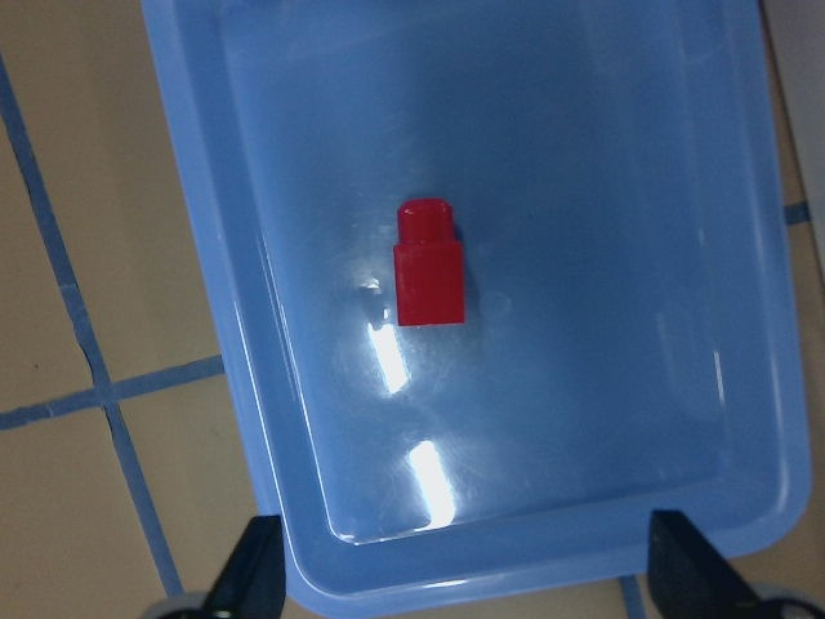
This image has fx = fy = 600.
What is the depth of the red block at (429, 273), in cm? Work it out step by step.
Real span ≈ 5.8 cm
Edge pixels: (426, 198), (431, 323)
Span in the image = √((431 − 426)² + (323 − 198)²) = 125 px
Depth = focal length × real span ÷ span in the image = 600 × 5.8 ÷ 125 = 27.8 cm
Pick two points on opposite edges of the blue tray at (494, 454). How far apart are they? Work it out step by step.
Real span ≈ 26.1 cm
Edge pixels: (214, 313), (785, 244)
Span in the image = √((785 − 214)² + (313 − 244)²) = 575 px
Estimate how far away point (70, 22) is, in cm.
28.4
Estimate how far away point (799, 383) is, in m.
0.276
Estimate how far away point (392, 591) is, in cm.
29.7
